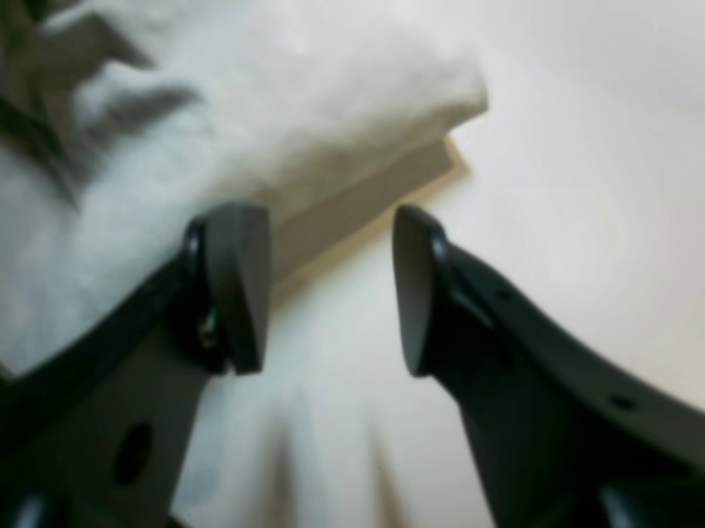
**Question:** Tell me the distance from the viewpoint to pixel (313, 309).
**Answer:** Looks like 20.3 centimeters.

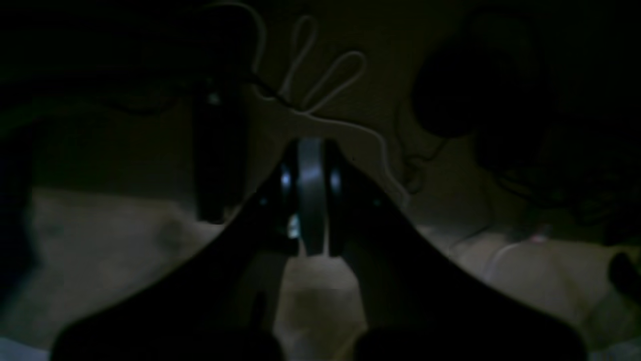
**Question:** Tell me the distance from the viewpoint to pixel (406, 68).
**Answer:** Looks like 24.9 centimeters.

